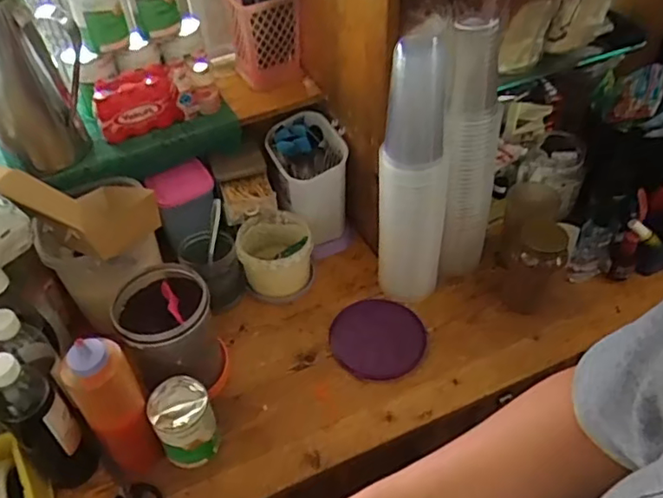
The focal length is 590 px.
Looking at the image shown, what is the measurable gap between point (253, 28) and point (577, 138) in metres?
0.536

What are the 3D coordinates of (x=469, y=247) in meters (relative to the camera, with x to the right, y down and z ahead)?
(0.218, -0.002, 0.951)

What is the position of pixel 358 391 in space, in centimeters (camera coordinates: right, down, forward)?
(3.6, 19.7, 81.5)

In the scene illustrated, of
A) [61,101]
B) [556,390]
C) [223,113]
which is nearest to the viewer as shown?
[556,390]

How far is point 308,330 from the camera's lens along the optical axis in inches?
35.37

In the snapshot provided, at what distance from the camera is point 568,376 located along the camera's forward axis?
19.42 inches

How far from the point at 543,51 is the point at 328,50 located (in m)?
0.313

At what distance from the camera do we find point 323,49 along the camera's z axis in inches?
35.30

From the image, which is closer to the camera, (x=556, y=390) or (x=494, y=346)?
(x=556, y=390)

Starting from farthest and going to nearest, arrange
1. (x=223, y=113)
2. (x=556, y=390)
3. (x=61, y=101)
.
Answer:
1. (x=223, y=113)
2. (x=61, y=101)
3. (x=556, y=390)

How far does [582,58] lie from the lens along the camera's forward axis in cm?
93.4

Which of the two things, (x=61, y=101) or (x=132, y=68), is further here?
(x=132, y=68)

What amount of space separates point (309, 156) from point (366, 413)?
404 millimetres

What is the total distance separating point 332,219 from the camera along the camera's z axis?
959 millimetres

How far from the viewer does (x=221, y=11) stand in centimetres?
95.9

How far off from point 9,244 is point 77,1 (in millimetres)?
411

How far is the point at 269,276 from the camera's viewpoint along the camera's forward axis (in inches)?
35.05

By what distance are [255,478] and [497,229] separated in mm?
584

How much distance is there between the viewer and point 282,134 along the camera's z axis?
96.0 cm

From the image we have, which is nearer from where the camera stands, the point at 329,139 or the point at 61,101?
the point at 61,101

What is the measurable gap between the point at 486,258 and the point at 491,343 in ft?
0.603

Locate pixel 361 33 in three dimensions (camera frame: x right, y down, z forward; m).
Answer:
(0.040, -0.285, 0.782)

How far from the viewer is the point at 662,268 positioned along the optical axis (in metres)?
0.934
